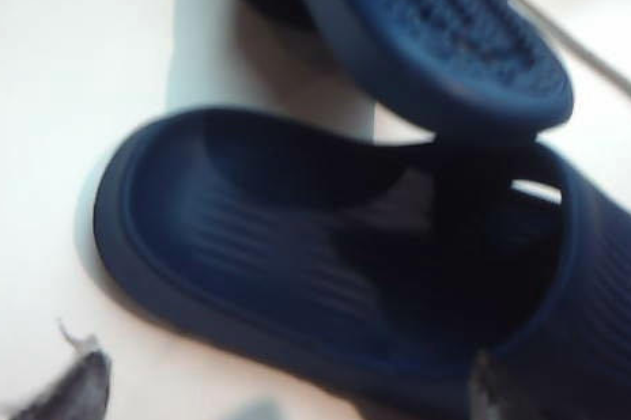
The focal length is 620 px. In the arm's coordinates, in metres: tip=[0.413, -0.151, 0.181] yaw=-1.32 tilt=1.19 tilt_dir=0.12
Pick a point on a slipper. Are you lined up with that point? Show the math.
Slipper: pixel (350, 264)
Going straight down, the gripper lands: below the picture
Gap right in the picture ≈ 0.050 m
Gap up in the picture ≈ 0.077 m
Picture right, in the arm's axes = (cos(yaw), sin(yaw)) = (cos(-1.32), sin(-1.32)) = (0.248, -0.969)
Picture up, in the arm's axes = (-sin(yaw), cos(yaw)) = (0.969, 0.248)
Move = gap right × picture right + gap up × picture up = 0.050 × (0.248, -0.969) + 0.077 × (0.969, 0.248) = (0.087, -0.029) m
Target = tip + move = (0.413, -0.151) + (0.087, -0.029) = (0.500, -0.180) m
Length of the move = √(0.087² + (-0.029)²) = 0.092 m
Lined up (within 0.02 m)? 0.092 ≥ 0.02, so no
